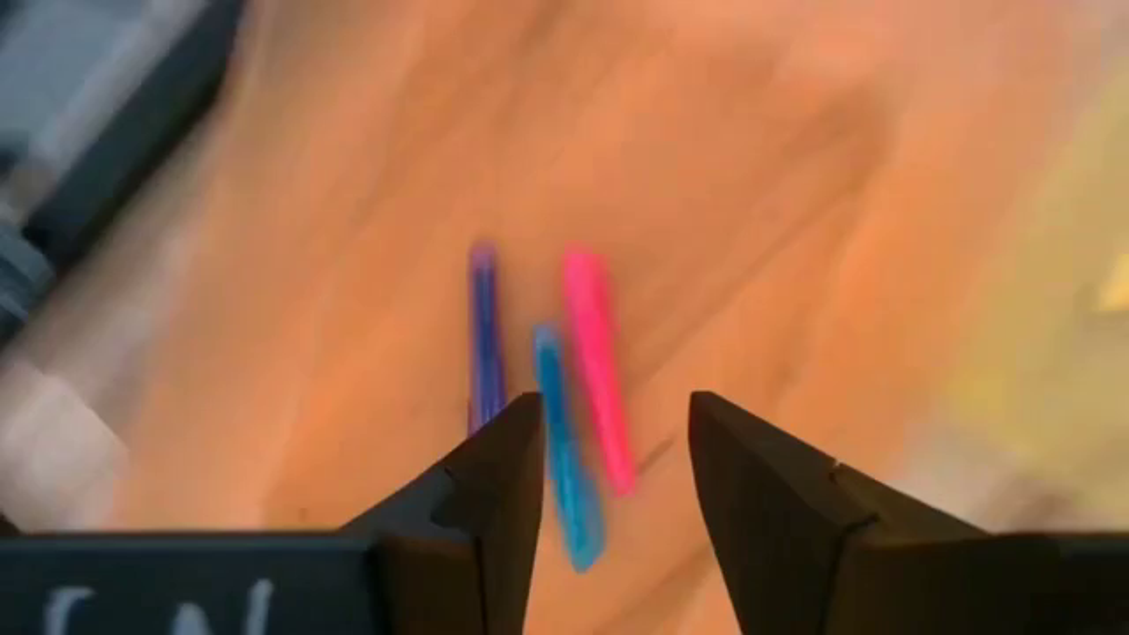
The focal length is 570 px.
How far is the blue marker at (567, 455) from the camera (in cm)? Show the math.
Real size ≈ 9.2 cm
Edges: (542, 326), (590, 566)
Apparent size = √((590 - 542)² + (566 - 326)²) = 245 px
Distance from the camera = focal length × real size / apparent size = 570 × 9.2 / 245 = 21.4 cm
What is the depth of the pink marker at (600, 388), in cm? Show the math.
Real size ≈ 8.8 cm
Edges: (581, 253), (616, 492)
Apparent size = √((616 - 581)² + (492 - 253)²) = 242 px
Distance from the camera = focal length × real size / apparent size = 570 × 8.8 / 242 = 20.7 cm
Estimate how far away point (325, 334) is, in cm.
21.4
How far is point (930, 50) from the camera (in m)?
0.190
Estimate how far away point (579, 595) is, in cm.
21.4
